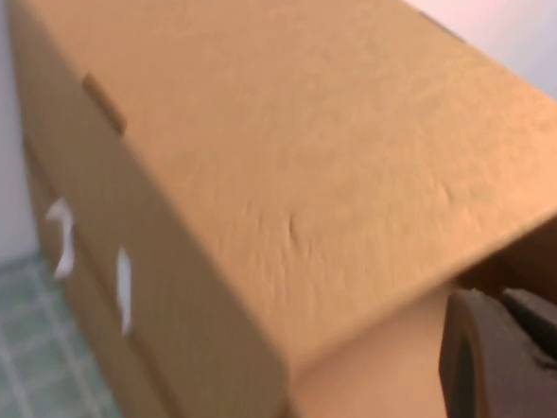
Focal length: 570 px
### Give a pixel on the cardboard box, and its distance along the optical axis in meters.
x=287, y=166, 0.283 m

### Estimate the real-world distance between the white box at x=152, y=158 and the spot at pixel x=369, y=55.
I can't spot any white box.

